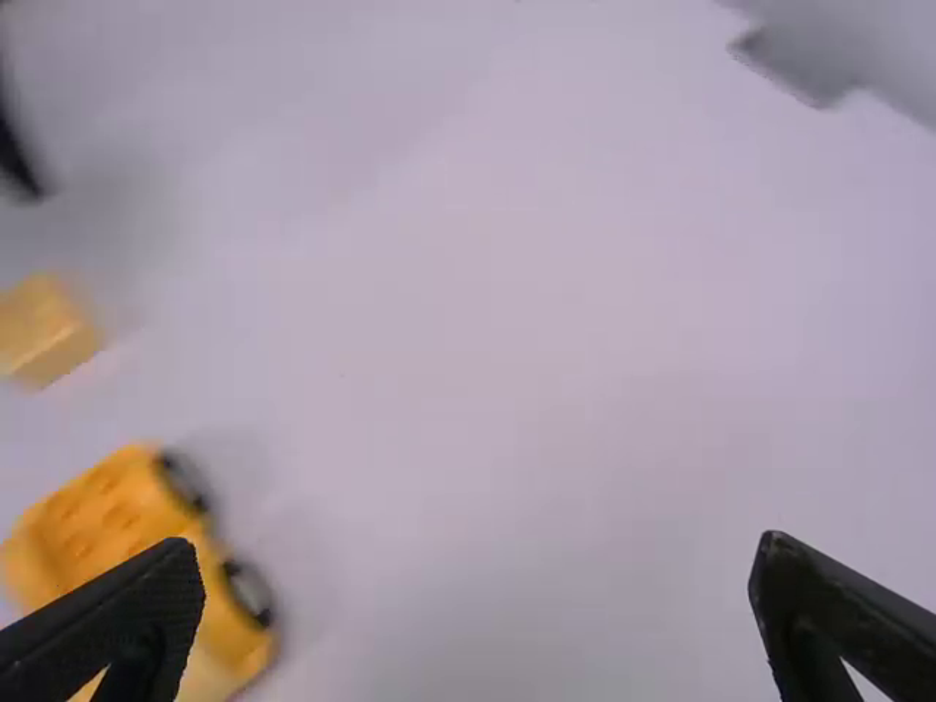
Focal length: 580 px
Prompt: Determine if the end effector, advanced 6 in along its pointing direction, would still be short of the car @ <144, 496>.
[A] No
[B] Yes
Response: [A] No

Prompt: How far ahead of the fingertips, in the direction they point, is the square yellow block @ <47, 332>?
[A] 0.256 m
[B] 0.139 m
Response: [B] 0.139 m

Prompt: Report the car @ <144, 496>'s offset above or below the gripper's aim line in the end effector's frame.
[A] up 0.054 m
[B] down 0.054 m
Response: [B] down 0.054 m

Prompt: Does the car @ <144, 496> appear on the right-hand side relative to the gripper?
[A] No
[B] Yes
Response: [A] No

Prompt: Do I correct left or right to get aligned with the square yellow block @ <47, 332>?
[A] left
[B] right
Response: [A] left

